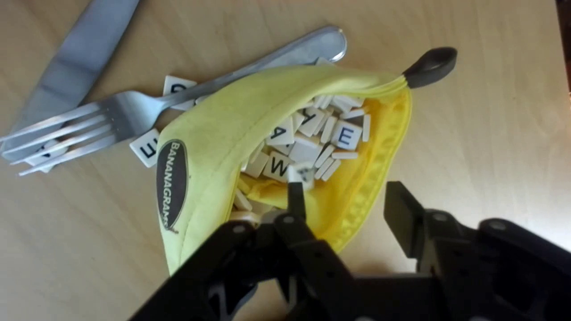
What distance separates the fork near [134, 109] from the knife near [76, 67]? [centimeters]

3.6 cm

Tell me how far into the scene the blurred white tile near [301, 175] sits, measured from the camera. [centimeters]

23.4 cm

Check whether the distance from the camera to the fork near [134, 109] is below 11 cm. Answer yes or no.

No

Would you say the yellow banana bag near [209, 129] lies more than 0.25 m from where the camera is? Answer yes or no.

No

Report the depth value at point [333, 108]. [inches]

8.8 in

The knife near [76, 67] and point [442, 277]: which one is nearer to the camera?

Point [442, 277]

